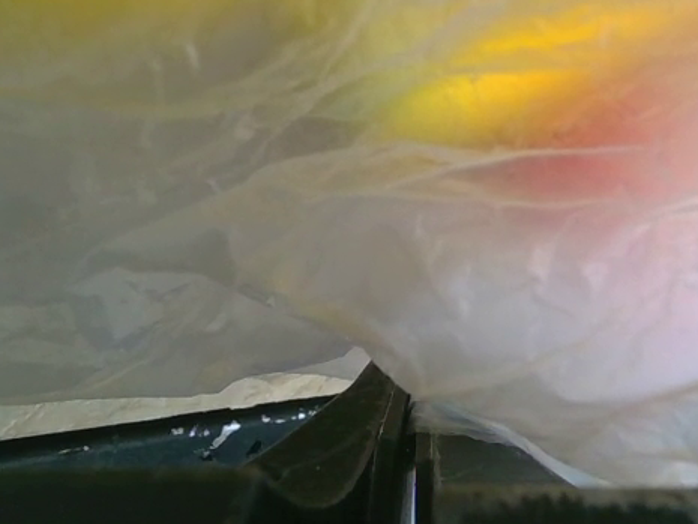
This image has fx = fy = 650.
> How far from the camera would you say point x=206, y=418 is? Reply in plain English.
Looking through the camera, point x=206, y=418 is about 20.0cm away.
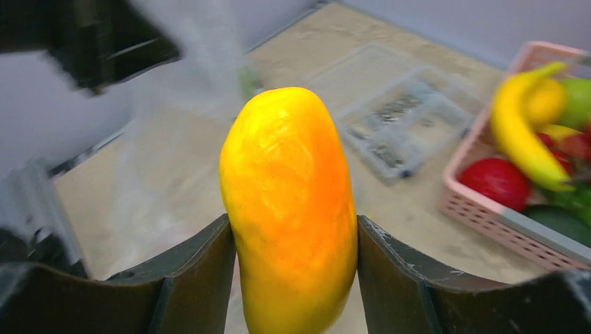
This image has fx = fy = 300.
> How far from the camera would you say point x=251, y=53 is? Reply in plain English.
Looking through the camera, point x=251, y=53 is about 65.5cm away.
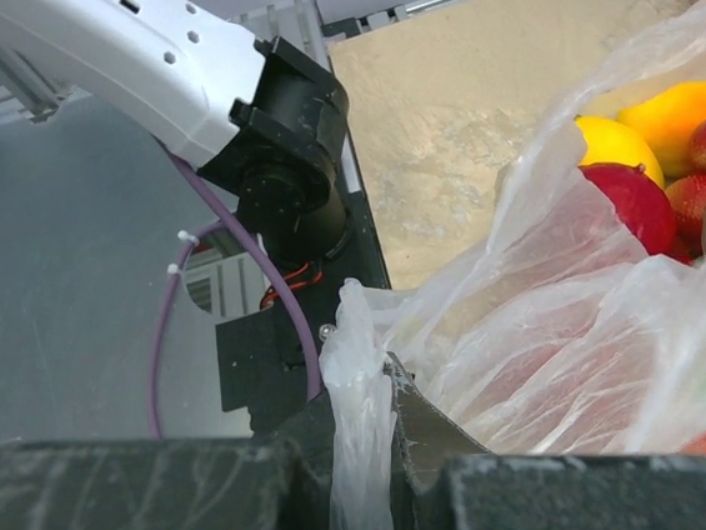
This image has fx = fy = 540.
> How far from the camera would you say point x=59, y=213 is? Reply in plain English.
Looking through the camera, point x=59, y=213 is about 50.4cm away.
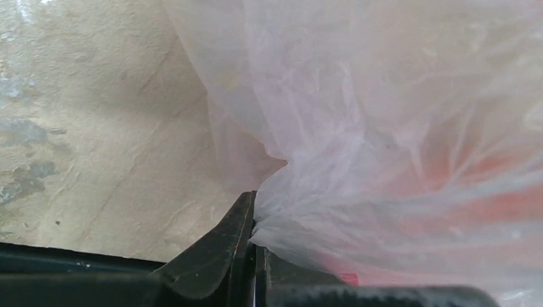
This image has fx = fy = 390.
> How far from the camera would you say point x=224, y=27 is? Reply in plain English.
Looking through the camera, point x=224, y=27 is about 14.9cm away.
